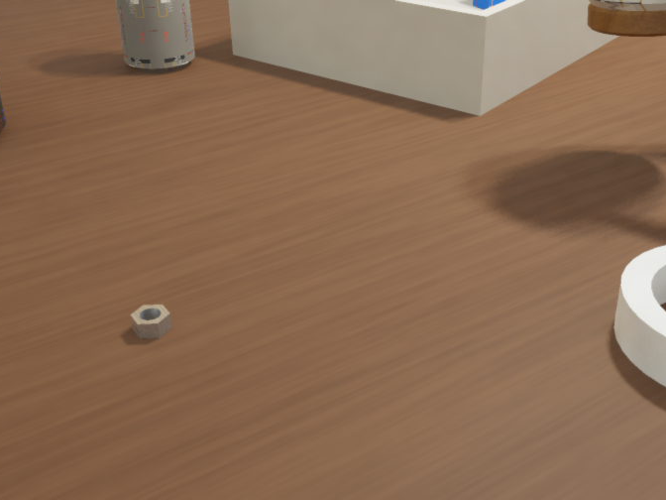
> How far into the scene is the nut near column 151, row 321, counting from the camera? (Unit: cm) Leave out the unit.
41.0
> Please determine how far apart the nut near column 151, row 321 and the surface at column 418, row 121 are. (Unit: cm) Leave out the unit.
30.7
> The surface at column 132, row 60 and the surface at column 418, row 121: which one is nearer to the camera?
surface at column 418, row 121
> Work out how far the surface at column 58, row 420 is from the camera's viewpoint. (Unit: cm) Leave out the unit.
36.4
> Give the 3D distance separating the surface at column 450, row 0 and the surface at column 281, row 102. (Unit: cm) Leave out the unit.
34.6
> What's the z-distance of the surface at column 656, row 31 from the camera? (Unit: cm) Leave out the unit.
50.8
